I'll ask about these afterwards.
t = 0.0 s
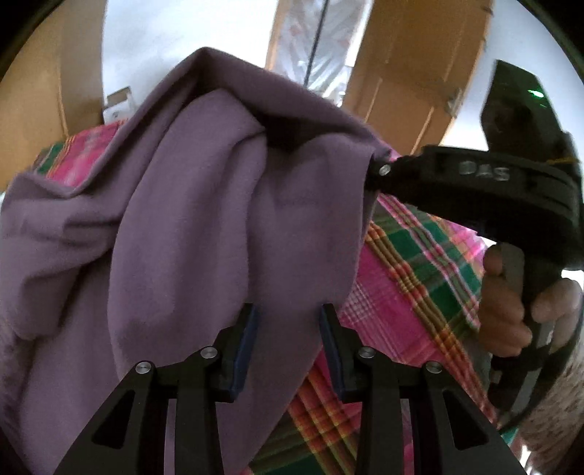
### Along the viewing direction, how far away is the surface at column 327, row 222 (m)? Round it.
Looks like 0.13 meters.

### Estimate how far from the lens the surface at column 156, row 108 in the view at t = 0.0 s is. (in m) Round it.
Somewhere near 0.11 meters.

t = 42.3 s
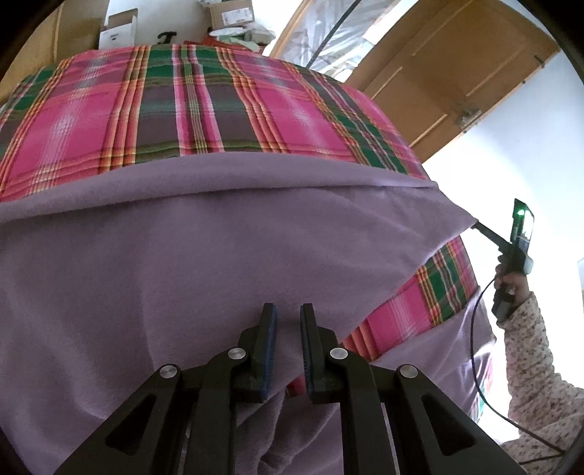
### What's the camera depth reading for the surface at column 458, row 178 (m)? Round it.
The depth is 1.11 meters.

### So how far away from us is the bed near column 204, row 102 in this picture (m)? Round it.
Somewhere near 0.19 meters.

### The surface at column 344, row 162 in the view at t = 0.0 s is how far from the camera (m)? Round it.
Roughly 0.13 meters from the viewpoint.

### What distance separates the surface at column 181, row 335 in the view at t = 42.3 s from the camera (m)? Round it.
0.10 meters, roughly.

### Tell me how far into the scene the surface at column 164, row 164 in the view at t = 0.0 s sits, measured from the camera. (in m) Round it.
About 0.12 meters from the camera.

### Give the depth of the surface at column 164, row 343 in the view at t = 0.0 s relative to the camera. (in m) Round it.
The depth is 0.10 meters.

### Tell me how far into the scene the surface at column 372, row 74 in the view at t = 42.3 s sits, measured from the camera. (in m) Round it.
That's 1.25 meters.

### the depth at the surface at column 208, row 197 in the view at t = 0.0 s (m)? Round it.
About 0.12 meters.

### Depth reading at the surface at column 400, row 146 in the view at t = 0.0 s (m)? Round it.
Roughly 1.26 meters from the viewpoint.

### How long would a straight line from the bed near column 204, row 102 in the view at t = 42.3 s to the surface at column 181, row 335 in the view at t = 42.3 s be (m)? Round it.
I'd say 0.22 meters.

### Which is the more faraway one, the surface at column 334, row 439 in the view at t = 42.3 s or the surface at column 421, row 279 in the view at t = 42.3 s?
The surface at column 421, row 279 in the view at t = 42.3 s is deeper.

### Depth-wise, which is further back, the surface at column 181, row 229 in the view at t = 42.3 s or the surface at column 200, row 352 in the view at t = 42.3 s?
The surface at column 181, row 229 in the view at t = 42.3 s is further away.

